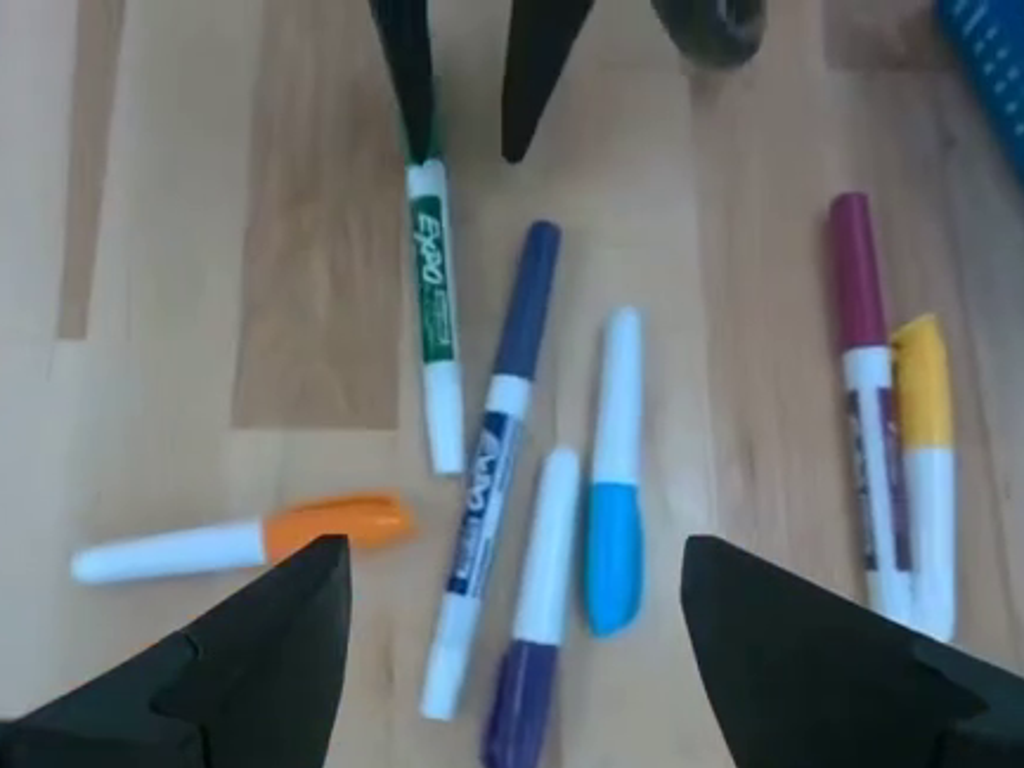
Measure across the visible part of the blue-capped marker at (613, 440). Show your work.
Physical size ≈ 8.5 cm
Endpoints: (613, 315), (613, 632)
Size in the image = 632 − 315 = 317 px
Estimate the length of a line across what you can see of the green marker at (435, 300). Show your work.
Physical size ≈ 8.9 cm
Endpoints: (425, 160), (449, 473)
Size in the image = √((449 − 425)² + (473 − 160)²) = 314 px
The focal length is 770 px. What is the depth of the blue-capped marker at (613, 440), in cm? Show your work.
Depth = focal length × physical size / size in the image = 770 × 8.5 / 317 = 20.6 cm
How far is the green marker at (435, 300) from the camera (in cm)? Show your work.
Depth = focal length × physical size / size in the image = 770 × 8.9 / 314 = 21.8 cm
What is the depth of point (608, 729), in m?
0.197
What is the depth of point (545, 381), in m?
0.216
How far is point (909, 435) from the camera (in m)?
0.205
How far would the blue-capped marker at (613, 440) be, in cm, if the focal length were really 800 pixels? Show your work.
Depth = focal length × physical size / size in the image = 800 × 8.5 / 317 = 21.5 cm
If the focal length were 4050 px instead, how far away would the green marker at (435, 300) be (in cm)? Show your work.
Depth = focal length × physical size / size in the image = 4050 × 8.9 / 314 = 114.8 cm
